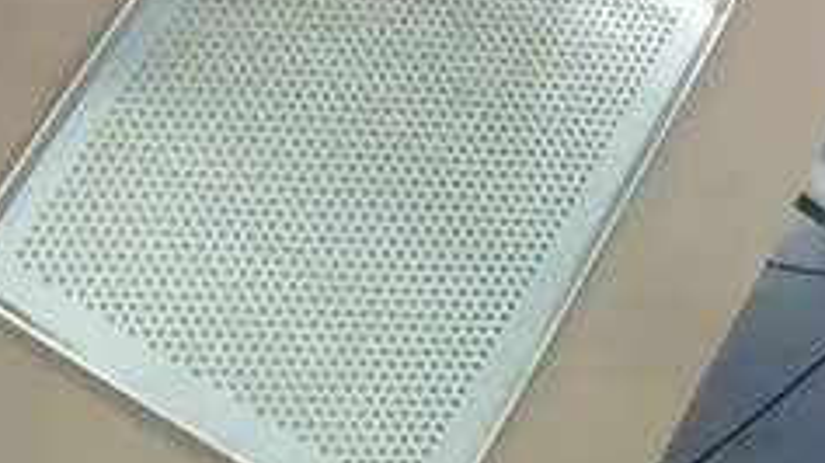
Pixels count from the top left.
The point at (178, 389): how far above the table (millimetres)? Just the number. 0
